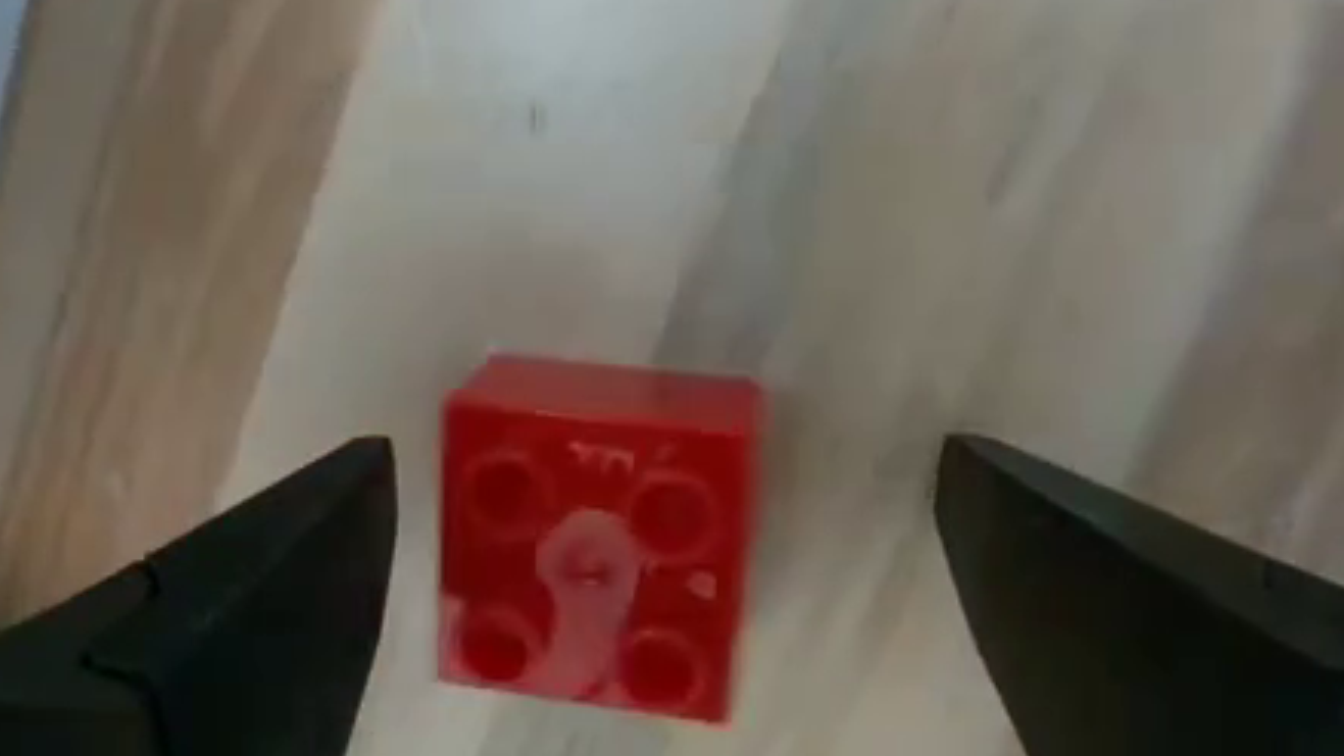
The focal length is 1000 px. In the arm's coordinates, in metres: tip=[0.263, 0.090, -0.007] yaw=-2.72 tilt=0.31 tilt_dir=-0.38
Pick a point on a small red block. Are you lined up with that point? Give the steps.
Small red block: at (601, 537)
Spot straight below the gripper: (682, 485)
Error right in the image ≈ -0.005 m
Error up in the image ≈ -0.001 m
Image right, in the arm's axes = (cos(yaw), sin(yaw)) = (cos(-2.72), sin(-2.72)) = (-0.912, -0.409)
Image up, in the arm's axes = (-sin(yaw), cos(yaw)) = (0.409, -0.912)
Move = error right · image right + error up · image up = -0.005 · (-0.912, -0.409) + (-0.001) · (0.409, -0.912) = (0.004, 0.003) m
Goal = tip + move = (0.263, 0.090) + (0.004, 0.003) = (0.267, 0.093) m
Length of the move = √(0.004² + 0.003²) = 0.005 m
Lined up (within 0.02 m)? 0.005 < 0.02, so yes
